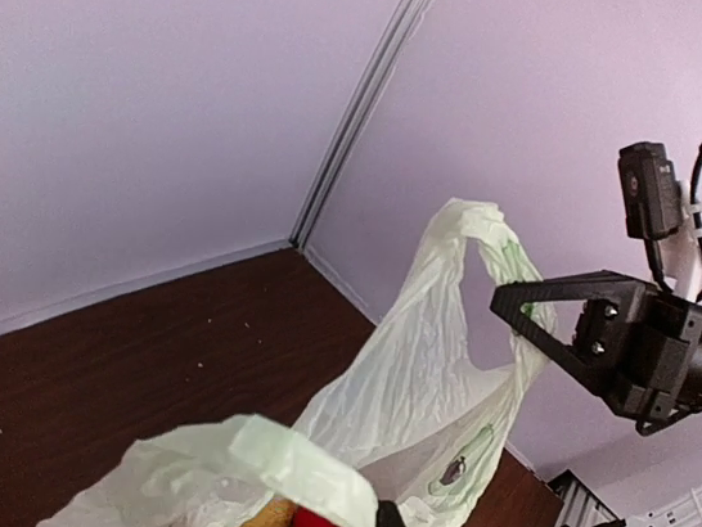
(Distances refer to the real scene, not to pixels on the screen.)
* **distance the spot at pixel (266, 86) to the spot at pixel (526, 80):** 38.5 cm
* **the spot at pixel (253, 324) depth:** 65.6 cm
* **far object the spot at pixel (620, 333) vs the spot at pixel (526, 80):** The spot at pixel (526, 80)
